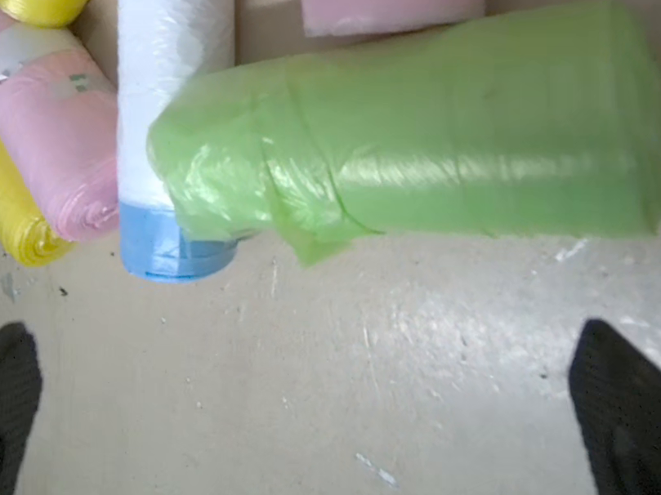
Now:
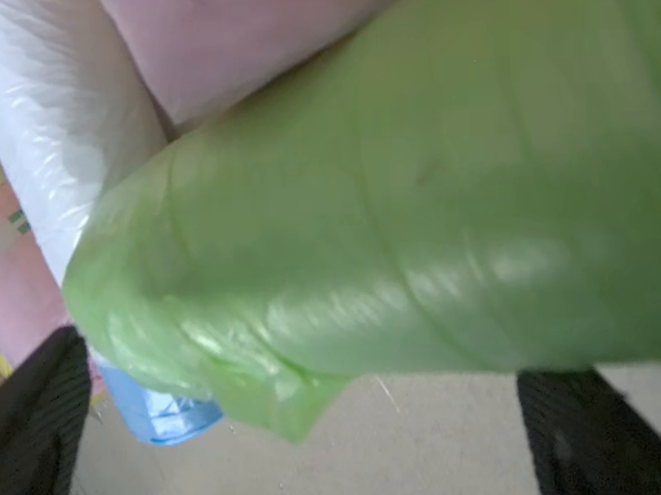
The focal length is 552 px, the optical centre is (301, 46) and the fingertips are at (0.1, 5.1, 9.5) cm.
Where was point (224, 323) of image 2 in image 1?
[308, 163]
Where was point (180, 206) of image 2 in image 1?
[300, 89]
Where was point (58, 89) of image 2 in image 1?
out of view
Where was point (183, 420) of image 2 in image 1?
[177, 265]
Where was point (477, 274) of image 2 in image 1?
[502, 168]
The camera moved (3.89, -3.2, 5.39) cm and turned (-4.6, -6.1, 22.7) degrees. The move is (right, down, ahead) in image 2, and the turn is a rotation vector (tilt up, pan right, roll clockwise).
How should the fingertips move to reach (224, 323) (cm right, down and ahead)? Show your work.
In image 1: (308, 163)
Lens distortion: small
Without the rotation = (308, 163) rotated by (4.6, 6.1, -22.7) degrees = (401, 96)
Parallax in y = 96 - 323 = -227 px
Pixels from centre = 96 - 46 = 50 px
Depth = (focal length × move down - pixels from centre × move ahead) / parallax = (552 × (-3.2) - 50 × 5.39) / (-227) = (-1766.4 - 269.5) / (-227) = -2035.9 / (-227) = 9.0 cm
Right of the camera ≈ -1.3 cm
Down from the camera ≈ 4.2 cm
From the fingertips = (right, down, depth) - fingertips = (-1.3, 4.2, 9.0) - (0.1, 5.1, 9.5) = (-1.4, -0.9, -0.5) cm
Is that point where the fingertips would close? yes
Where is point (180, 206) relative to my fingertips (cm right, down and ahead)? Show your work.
In image 1: (300, 89)
Lens distortion: small
Without the rotation = (300, 89) rotated by (4.6, 6.1, -22.7) degrees = (365, 31)
Parallax in x = 365 - 180 = 185 px
Pixels from centre = 365 - 301 = 64 px
Depth = (focal length × move right - pixels from centre × move ahead) / parallax = (552 × 3.89 - 64 × 5.39) / 185 = (2147.28 - 344.96) / 185 = 1802.32 / 185 = 9.7 cm
Right of the camera ≈ -2.1 cm
Down from the camera ≈ 2.6 cm
From the fingertips = (right, down, depth) - fingertips = (-2.1, 2.6, 9.7) - (0.1, 5.1, 9.5) = (-2.2, -2.5, 0.2) cm
Is that point where the fingertips would close? no
